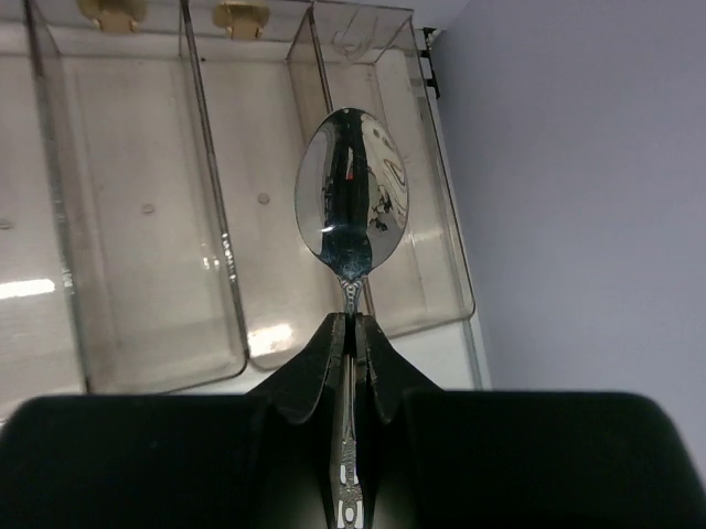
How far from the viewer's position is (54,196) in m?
0.267

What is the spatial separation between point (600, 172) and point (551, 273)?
0.084m

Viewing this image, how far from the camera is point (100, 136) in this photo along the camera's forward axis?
28.2cm

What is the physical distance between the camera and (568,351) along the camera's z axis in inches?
12.92

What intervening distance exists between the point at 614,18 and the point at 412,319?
0.243 meters

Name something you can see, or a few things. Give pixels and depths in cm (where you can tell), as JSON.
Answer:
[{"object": "clear bins", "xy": [265, 219]}, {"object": "silver spoon", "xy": [352, 203], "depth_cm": 13.8}]

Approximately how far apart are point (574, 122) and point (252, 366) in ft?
0.921

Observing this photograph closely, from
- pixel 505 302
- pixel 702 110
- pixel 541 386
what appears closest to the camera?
pixel 702 110

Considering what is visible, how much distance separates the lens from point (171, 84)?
303 mm

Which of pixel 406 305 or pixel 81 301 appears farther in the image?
pixel 406 305

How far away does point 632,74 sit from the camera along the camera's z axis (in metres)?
0.263

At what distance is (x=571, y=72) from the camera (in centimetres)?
30.0

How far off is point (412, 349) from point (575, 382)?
0.125 metres

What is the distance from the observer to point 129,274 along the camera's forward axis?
0.276 meters

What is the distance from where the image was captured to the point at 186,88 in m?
0.307

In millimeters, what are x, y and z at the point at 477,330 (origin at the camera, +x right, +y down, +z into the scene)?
(114, 60, 385)

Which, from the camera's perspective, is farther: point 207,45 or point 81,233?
point 207,45

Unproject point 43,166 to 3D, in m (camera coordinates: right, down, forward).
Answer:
(-0.190, -0.060, 0.267)
